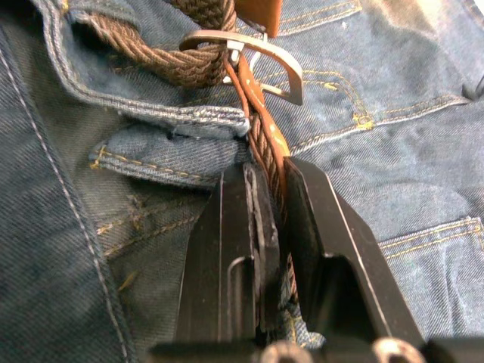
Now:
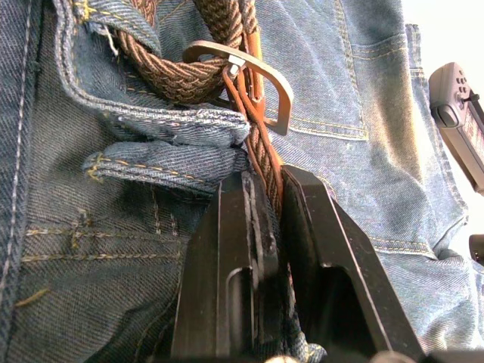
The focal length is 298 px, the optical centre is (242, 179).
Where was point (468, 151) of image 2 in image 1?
out of view
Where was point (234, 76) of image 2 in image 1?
moved
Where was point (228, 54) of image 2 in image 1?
moved
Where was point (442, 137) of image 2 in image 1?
out of view
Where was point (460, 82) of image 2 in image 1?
out of view
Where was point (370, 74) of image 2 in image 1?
out of view
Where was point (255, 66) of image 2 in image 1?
moved
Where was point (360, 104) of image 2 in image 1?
out of view
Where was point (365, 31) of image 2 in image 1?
out of view
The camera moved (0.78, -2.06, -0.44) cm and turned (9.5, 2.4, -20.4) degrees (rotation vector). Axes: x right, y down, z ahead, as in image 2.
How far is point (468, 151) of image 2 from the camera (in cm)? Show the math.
In image 1: out of view, so can't triangulate
Depth by eye ~ 42.0 cm
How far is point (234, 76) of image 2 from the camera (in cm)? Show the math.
In image 1: it moved, so can't triangulate
Depth by eye ~ 9.6 cm
